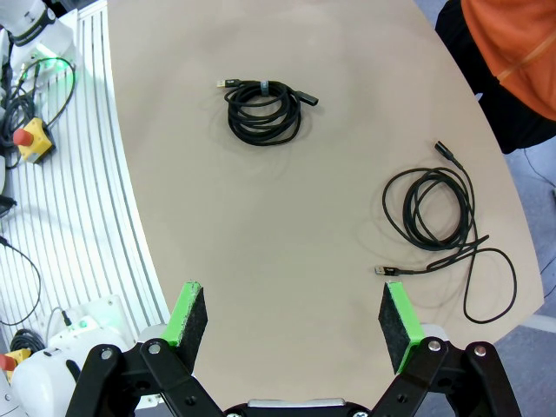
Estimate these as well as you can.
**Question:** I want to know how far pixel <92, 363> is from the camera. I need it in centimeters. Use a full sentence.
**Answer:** From the lens, pixel <92, 363> is about 8.5cm away.

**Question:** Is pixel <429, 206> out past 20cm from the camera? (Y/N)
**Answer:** Y

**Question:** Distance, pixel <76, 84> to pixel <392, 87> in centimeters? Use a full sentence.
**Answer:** The estimated distance from pixel <392, 87> to pixel <76, 84> is 71.5cm.

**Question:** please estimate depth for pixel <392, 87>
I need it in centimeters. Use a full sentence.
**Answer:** The distance between the lens and pixel <392, 87> is 46.4cm.

